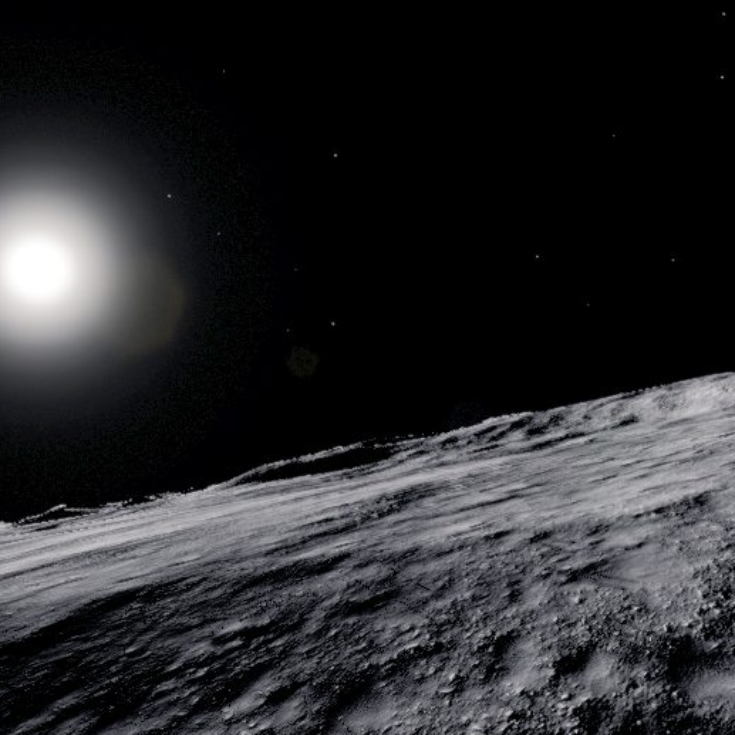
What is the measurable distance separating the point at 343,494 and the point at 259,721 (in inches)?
929

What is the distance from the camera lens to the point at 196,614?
10.2 meters

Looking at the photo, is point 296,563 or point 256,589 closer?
point 256,589

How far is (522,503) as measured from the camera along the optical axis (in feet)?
42.5

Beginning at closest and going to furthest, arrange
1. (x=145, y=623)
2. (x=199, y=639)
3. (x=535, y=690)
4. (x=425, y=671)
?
(x=535, y=690) < (x=425, y=671) < (x=199, y=639) < (x=145, y=623)

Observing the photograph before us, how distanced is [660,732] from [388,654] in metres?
3.71

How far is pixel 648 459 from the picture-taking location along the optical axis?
15816 millimetres

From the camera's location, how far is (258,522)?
72.2 ft

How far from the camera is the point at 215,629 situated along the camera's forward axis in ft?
30.4

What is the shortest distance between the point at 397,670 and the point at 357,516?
37.0 feet

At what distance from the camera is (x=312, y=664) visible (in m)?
7.06

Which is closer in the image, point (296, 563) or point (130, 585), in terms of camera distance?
point (296, 563)

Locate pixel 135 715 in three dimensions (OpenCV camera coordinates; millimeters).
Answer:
(-3653, 5566, 6973)

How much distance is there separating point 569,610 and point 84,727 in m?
7.84

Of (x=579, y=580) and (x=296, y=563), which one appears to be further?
(x=296, y=563)

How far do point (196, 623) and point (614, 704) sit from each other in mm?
8438

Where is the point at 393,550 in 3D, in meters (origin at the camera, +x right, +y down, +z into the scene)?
(0.65, 4.61, 10.96)

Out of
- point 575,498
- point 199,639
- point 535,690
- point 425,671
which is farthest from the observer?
point 575,498

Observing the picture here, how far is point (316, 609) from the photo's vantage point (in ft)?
29.4

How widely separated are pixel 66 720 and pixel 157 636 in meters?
2.32

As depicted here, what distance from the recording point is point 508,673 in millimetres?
5616

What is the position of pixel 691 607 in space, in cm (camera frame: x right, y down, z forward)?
(432, 325, 583)

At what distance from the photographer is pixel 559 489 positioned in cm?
1379
